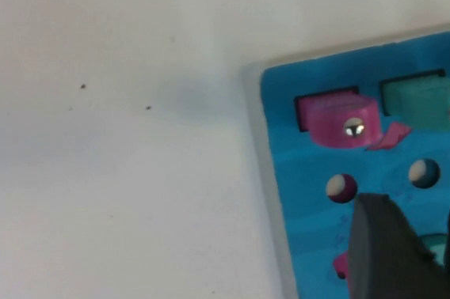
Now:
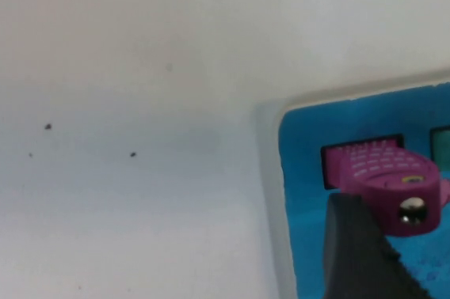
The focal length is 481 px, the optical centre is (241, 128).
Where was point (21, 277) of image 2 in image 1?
[65, 208]
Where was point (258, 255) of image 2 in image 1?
[250, 189]
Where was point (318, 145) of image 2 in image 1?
[292, 95]
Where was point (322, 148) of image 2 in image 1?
[295, 98]
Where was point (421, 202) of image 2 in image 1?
[359, 121]
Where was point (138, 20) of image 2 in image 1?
[151, 4]
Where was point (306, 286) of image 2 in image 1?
[288, 213]
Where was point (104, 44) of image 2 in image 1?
[126, 23]
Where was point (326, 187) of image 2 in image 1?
[301, 130]
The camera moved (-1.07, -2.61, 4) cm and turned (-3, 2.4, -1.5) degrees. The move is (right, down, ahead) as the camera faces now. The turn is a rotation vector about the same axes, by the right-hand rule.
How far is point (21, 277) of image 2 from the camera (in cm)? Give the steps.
In image 1: (65, 208)
Lens distortion: small
With the camera's turn undone = (65, 208) rotated by (3, -2.4, 1.5) degrees = (41, 178)
Shift in y = 178 − 277 = -99 px
Pixels from centre = 178 − 128 = 50 px
Depth = (focal length × move down − pixels from centre × move ahead) / shift = (481 × (-2.61) − 50 × 4) / (-99) = (-1255.41 − 200) / (-99) = -1455.41 / (-99) = 14.7 cm
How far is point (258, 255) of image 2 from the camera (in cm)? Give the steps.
In image 1: (250, 189)
Lens distortion: small
With the camera's turn undone = (250, 189) rotated by (3, -2.4, 1.5) degrees = (229, 164)
Shift in y = 164 − 255 = -91 px
Pixels from centre = 164 − 128 = 36 px
Depth = (focal length × move down − pixels from centre × move ahead) / shift = (481 × (-2.61) − 36 × 4) / (-91) = (-1255.41 − 144) / (-91) = -1399.41 / (-91) = 15.4 cm
